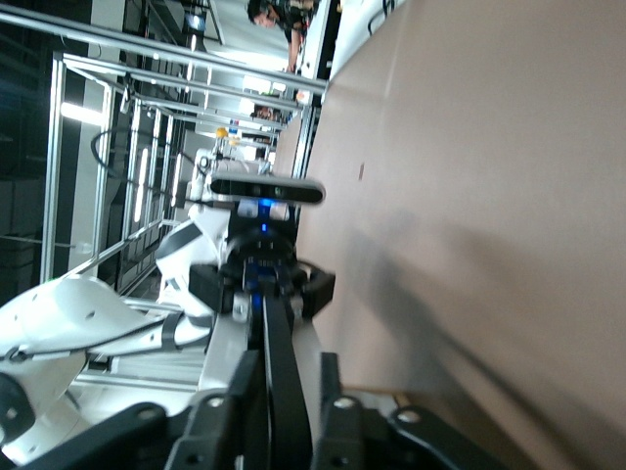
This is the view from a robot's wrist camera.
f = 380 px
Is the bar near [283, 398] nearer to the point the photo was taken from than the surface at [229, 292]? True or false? True
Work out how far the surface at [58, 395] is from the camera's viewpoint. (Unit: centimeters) 62.1 cm
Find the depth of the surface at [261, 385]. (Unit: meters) 0.145 m
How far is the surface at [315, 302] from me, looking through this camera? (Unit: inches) 10.5 in
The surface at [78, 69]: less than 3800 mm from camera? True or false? True
